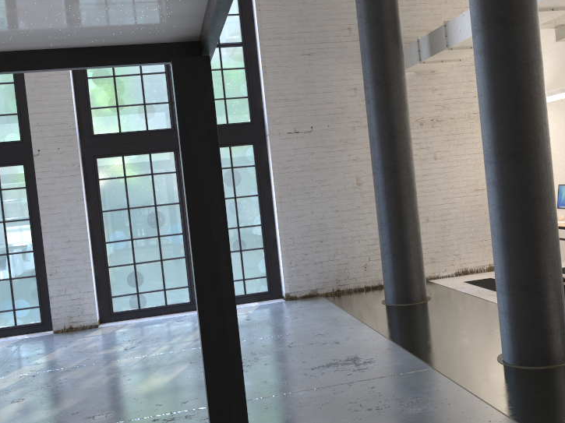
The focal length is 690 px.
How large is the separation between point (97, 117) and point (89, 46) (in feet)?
22.0

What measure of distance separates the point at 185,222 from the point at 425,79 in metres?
3.97

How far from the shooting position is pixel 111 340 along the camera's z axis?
8193mm

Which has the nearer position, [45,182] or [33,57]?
[33,57]

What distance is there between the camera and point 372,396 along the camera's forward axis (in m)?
5.09

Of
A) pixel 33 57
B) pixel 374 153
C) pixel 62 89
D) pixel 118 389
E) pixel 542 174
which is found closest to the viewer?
pixel 33 57

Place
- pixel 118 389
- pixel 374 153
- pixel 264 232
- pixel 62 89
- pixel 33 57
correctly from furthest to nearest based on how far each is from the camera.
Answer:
1. pixel 264 232
2. pixel 62 89
3. pixel 374 153
4. pixel 118 389
5. pixel 33 57

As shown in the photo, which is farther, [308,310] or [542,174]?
[308,310]

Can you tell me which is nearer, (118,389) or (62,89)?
(118,389)

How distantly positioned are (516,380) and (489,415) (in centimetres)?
74

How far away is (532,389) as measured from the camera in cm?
482

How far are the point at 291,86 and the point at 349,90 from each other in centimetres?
83

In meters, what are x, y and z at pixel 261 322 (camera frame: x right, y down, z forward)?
(-0.25, 1.32, 8.28)

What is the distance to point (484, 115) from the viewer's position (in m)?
5.42

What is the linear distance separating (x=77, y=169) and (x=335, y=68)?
3.71m

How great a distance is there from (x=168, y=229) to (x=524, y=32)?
19.0ft

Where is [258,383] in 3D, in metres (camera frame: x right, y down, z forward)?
(-0.20, 1.42, 5.77)

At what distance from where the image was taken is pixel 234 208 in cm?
971

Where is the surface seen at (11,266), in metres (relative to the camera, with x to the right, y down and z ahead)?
(-3.52, 0.71, 9.24)

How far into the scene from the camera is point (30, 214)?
920cm

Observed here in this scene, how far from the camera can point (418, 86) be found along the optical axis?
9782 mm

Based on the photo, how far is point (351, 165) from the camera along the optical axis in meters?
9.65

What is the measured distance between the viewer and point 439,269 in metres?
9.91
